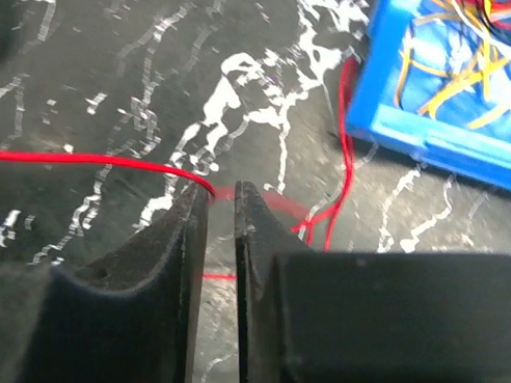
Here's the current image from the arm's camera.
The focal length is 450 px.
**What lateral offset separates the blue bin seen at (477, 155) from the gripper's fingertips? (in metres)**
right by 0.119

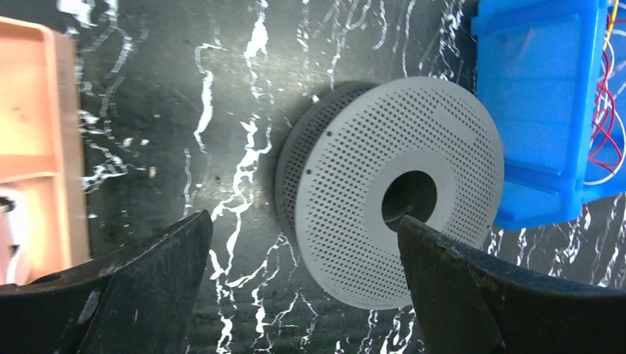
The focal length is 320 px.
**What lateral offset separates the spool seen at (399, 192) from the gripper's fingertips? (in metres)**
right by 0.094

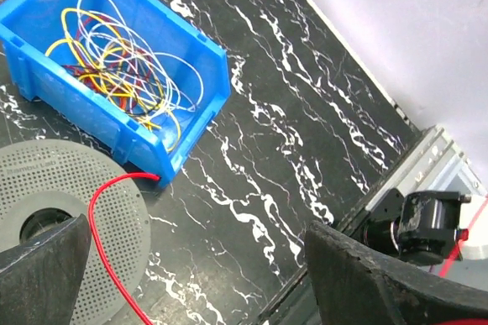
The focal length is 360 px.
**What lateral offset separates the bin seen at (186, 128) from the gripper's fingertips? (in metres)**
left by 0.016

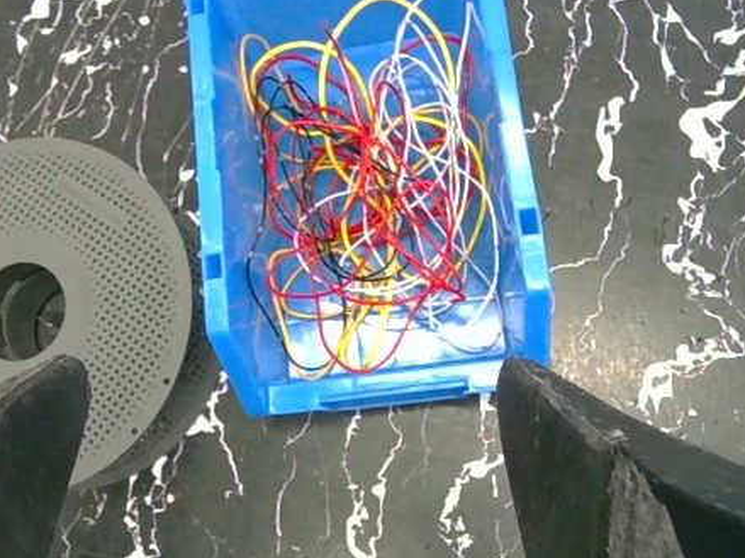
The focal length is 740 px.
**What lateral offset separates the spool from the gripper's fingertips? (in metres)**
left by 0.173

